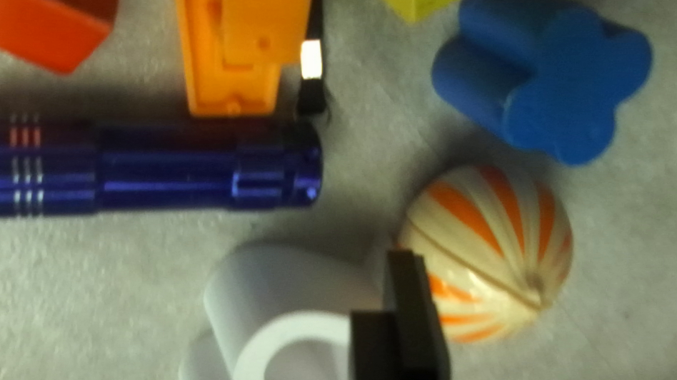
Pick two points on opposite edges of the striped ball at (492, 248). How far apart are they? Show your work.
Real size: about 4.8 cm
Edge pixels: (452, 170), (530, 321)
Size in pixels = sqrt((530 - 452)^2 + (321 - 170)^2) = 170 px
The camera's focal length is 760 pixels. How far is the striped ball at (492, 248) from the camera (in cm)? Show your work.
Depth = focal length * real size / size in pixels = 760 * 4.8 / 170 = 21.5 cm
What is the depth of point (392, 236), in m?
0.246
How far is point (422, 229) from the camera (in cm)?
21.6
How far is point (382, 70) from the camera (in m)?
0.217
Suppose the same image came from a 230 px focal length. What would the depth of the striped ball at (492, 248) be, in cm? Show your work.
Depth = focal length * real size / size in pixels = 230 * 4.8 / 170 = 6.5 cm
